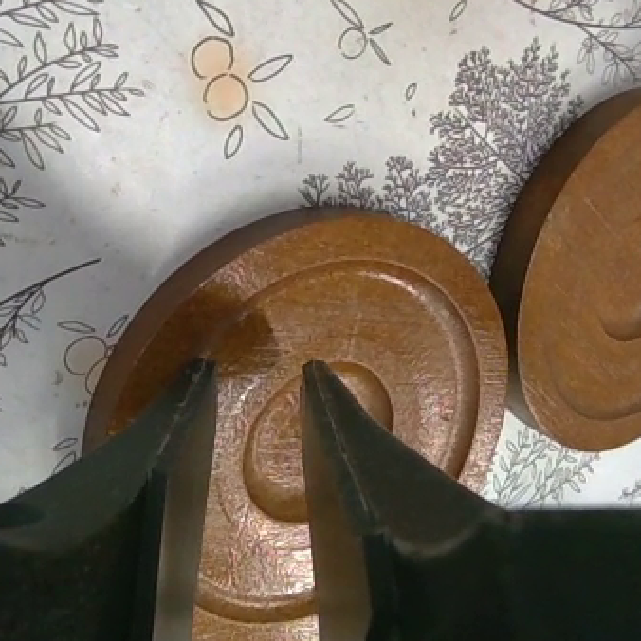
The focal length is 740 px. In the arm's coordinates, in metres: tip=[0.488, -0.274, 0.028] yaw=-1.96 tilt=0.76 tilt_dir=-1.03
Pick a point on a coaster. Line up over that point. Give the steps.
Coaster: at (632, 234)
Going straight down, the gripper lands at: (243, 362)
Gap right in the picture ~ 0.127 m
Gap up in the picture ~ 0.012 m
Picture right, in the arm's axes = (cos(yaw), sin(yaw)) = (cos(-1.96), sin(-1.96)) = (-0.379, -0.925)
Picture up, in the arm's axes = (-sin(yaw), cos(yaw)) = (0.925, -0.379)
Move = gap right * picture right + gap up * picture up = 0.127 * (-0.379, -0.925) + 0.012 * (0.925, -0.379) = (-0.037, -0.122) m
Goal = tip + move = (0.488, -0.274) + (-0.037, -0.122) = (0.451, -0.396) m
Distance to move = sqrt((-0.037)**2 + (-0.122)**2) = 0.127 m
Lined up to begin with (within 0.02 m)? 0.127 >= 0.02, so no
